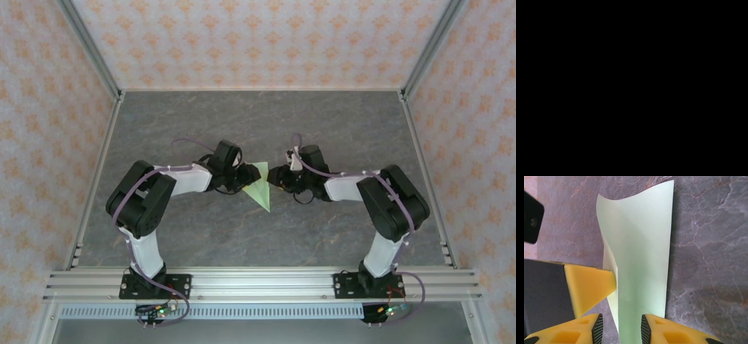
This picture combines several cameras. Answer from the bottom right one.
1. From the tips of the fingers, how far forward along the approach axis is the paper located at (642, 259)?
5.0 centimetres
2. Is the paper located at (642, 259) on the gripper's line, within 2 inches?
yes
